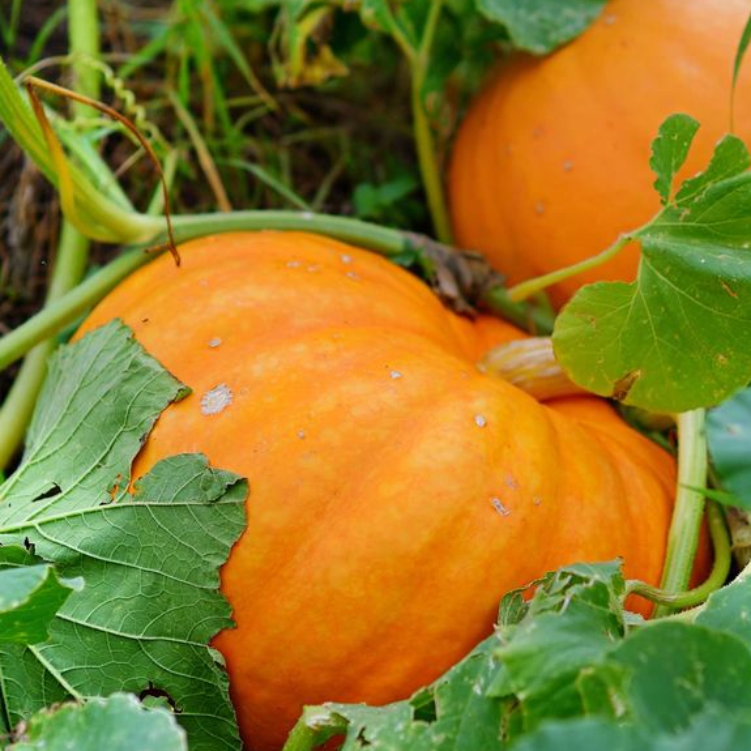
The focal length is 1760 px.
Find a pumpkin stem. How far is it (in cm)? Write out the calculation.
Location: (530, 367)
Opposite edges: (487, 350), (588, 392)
Span in the image = √((588 - 487)² + (392 - 350)²) = 109 px
Physical span ≈ 5.9 cm
Depth = focal length × physical span / span in the image = 1760 × 5.9 / 109 = 95.3 cm
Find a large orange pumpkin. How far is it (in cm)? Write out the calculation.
Location: (374, 468)
Opposite edges: (137, 272), (655, 579)
Span in the image = √((655 - 137)² + (579 - 272)²) = 602 px
Physical span ≈ 28.9 cm
Depth = focal length × physical span / span in the image = 1760 × 28.9 / 602 = 84.5 cm
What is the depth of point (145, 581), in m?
0.822
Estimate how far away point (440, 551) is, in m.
0.823
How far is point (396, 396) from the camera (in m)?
0.857
